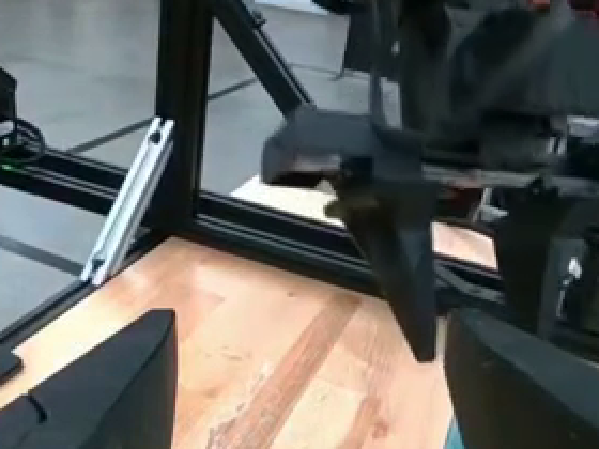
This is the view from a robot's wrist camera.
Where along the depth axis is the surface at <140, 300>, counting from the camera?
About 53.7 centimetres

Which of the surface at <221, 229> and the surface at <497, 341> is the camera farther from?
The surface at <221, 229>

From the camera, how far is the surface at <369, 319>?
About 56.9 centimetres

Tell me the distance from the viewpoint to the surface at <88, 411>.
About 6.9 centimetres

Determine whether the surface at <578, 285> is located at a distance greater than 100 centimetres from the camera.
No

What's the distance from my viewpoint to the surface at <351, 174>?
About 31.4 centimetres

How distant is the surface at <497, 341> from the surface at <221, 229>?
About 53.6 centimetres

